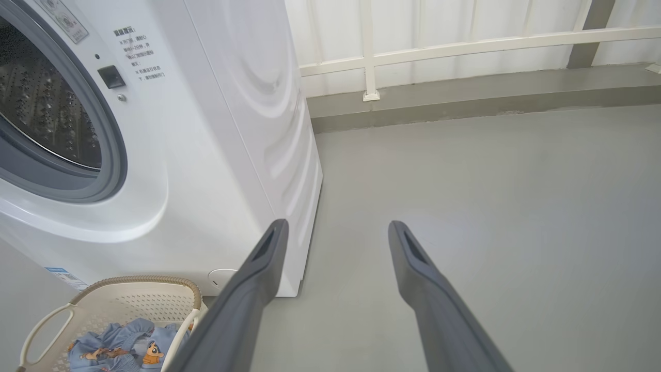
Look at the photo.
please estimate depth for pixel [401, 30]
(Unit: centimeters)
Approximately 89.3 cm.
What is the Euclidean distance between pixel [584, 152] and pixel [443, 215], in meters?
Roughly 0.452 m in a straight line.
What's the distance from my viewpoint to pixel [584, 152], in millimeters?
656 mm or so.
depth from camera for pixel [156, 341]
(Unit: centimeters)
That's 35.1 cm.
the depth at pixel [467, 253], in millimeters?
Depth: 501 mm.
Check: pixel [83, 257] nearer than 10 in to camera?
no
